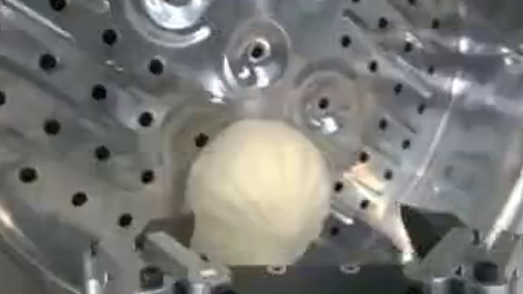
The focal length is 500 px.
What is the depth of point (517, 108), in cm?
27.5
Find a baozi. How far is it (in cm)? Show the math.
Location: (254, 190)
Edges: (185, 192), (333, 192)
Size in pixels = 333 - 185 = 148 px
True size ~ 7.1 cm
Distance = focal length * true size / size in pixels = 500 * 7.1 / 148 = 24.0 cm
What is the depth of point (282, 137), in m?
0.236
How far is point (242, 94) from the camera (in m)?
0.252
